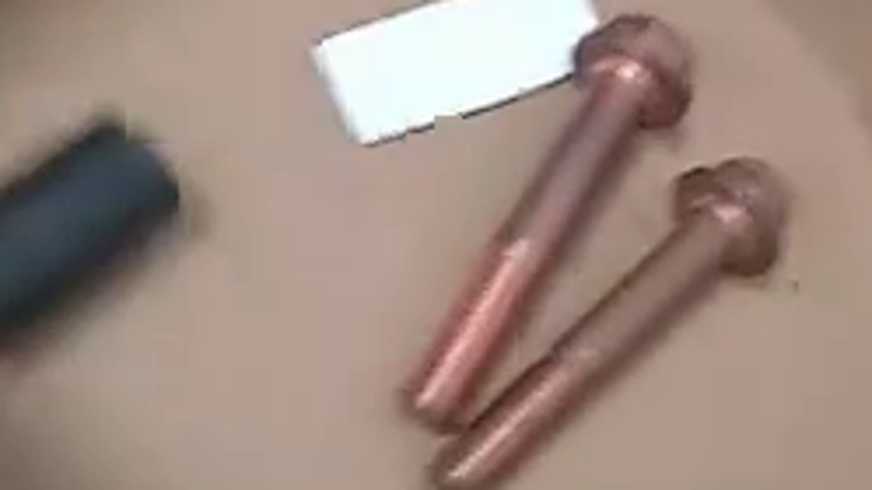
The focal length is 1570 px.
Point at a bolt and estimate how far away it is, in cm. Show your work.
Position in the image: (635, 61)
Edge pixels: (459, 424), (659, 23)
Apparent size = √((659 - 459)² + (424 - 23)²) = 448 px
Actual size ≈ 7.0 cm
Depth = focal length · actual size / apparent size = 1570 · 7.0 / 448 = 24.5 cm
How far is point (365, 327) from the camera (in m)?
0.236
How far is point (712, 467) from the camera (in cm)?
25.5
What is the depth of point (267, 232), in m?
0.232
